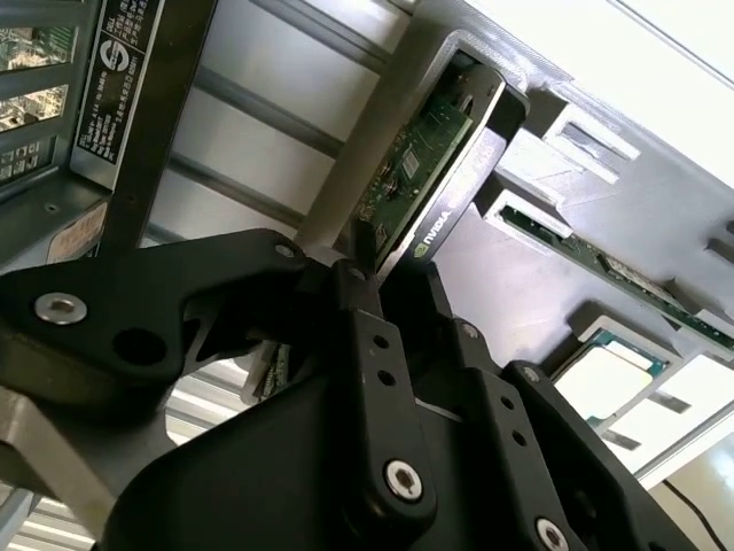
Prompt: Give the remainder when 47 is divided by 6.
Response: 5

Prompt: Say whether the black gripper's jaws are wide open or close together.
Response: Close together

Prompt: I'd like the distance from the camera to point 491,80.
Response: 12.0 centimeters

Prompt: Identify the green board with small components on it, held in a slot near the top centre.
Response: It is a printed circuit board.

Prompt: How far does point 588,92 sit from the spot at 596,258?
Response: 6.8 centimeters

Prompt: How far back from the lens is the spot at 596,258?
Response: 19.3 centimeters

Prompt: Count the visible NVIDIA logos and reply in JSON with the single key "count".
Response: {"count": 1}

